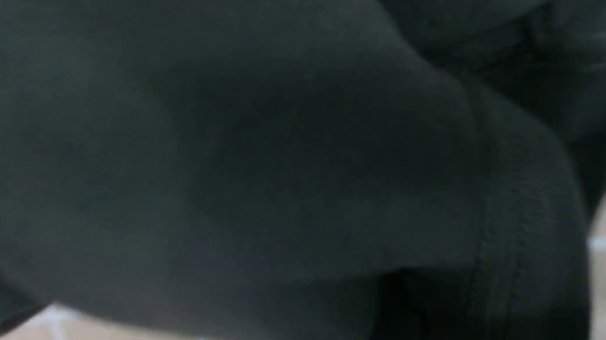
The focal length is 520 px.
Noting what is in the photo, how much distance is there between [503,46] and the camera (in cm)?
12.8

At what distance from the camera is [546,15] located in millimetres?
121

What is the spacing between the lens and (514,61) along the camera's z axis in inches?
5.06

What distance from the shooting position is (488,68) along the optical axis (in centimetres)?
13.0
